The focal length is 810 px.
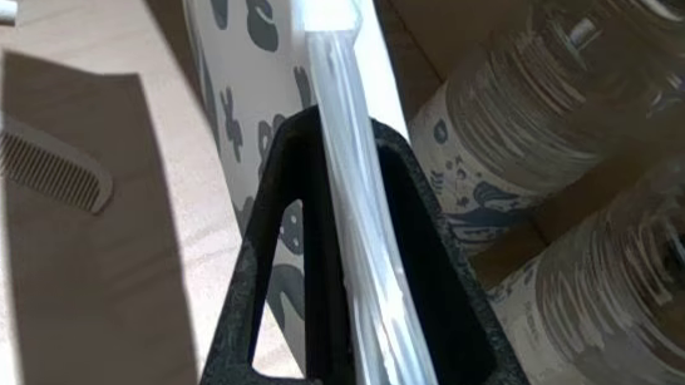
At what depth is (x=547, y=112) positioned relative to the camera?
307 millimetres

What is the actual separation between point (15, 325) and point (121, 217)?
0.064 m

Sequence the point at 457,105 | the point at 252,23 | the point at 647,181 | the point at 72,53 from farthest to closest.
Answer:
the point at 72,53, the point at 457,105, the point at 647,181, the point at 252,23

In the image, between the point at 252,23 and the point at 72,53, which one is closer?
the point at 252,23

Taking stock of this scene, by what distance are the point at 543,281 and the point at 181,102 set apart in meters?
0.184

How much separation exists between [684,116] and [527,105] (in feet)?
0.277

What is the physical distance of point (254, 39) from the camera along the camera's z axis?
171 millimetres

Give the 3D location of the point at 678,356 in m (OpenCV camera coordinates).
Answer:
(0.111, 0.054, 0.281)

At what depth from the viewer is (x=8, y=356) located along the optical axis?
0.960ft

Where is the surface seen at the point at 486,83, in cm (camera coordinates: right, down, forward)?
(5.5, -4.3, 32.1)

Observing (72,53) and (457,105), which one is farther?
(72,53)

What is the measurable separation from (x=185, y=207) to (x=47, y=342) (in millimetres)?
85

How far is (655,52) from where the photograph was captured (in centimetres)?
29.2

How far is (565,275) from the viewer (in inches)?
11.95

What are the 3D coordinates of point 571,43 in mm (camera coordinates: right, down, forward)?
(82, -54, 298)

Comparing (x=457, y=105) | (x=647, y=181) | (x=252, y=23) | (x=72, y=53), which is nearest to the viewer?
(x=252, y=23)

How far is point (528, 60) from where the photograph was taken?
305 mm

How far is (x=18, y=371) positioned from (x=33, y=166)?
8.8cm

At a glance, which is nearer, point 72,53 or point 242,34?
point 242,34

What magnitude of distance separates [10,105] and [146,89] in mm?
64

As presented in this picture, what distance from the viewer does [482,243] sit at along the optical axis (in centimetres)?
38.0

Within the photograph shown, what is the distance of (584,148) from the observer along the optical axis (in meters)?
0.316

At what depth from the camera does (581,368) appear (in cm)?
30.3
